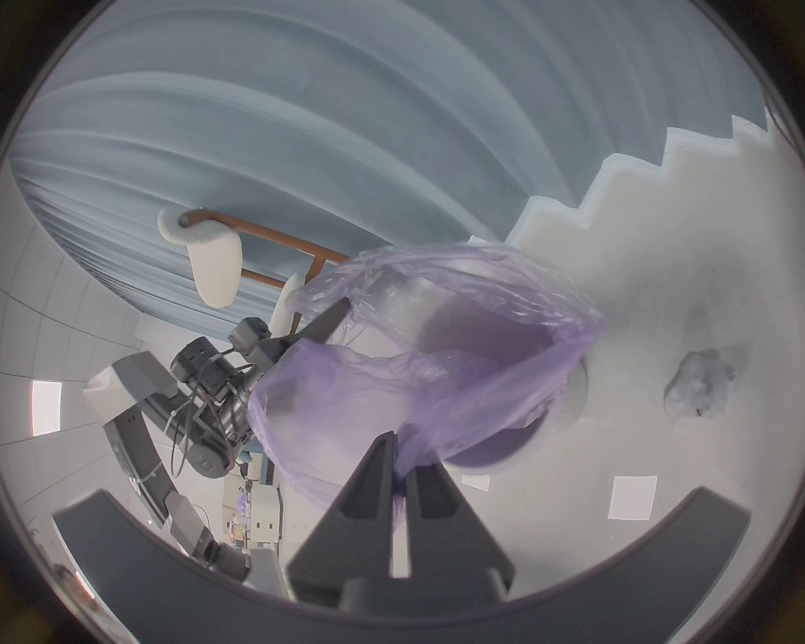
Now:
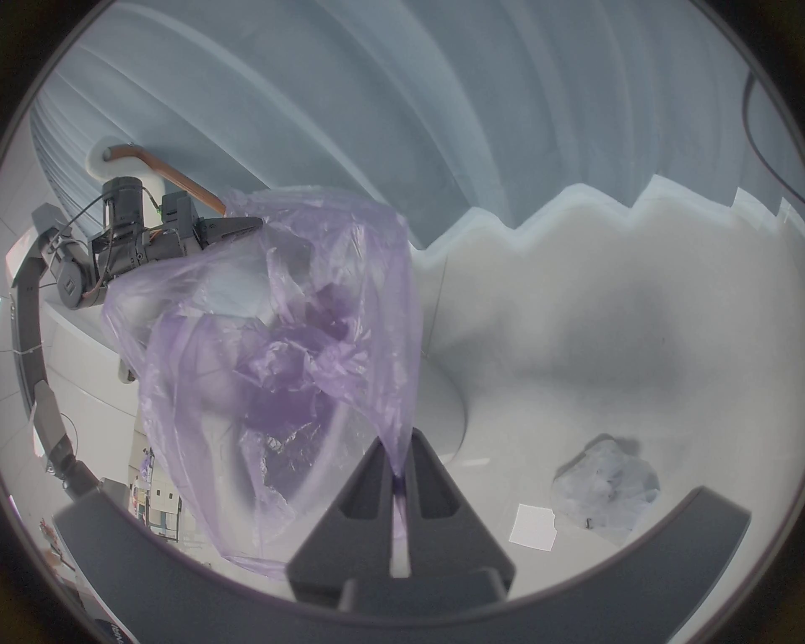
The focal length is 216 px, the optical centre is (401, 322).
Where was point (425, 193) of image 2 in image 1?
[494, 196]
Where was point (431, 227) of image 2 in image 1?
[505, 223]
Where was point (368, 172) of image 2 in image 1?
[447, 190]
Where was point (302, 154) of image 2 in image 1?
[375, 187]
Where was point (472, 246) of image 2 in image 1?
[542, 230]
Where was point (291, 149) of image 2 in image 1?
[365, 184]
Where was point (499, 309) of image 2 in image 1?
[585, 277]
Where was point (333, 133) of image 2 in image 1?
[413, 163]
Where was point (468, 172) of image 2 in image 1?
[524, 169]
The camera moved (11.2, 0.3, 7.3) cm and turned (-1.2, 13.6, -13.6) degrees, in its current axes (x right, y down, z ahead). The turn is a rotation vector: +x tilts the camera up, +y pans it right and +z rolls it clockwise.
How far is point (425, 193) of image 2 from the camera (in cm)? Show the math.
Match in image 1: (494, 196)
Lens distortion: too large to triangulate
Estimated depth ≈ 36.5 cm
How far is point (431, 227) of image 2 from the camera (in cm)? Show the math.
Match in image 1: (505, 223)
Lens distortion: too large to triangulate
Estimated depth ≈ 41.6 cm
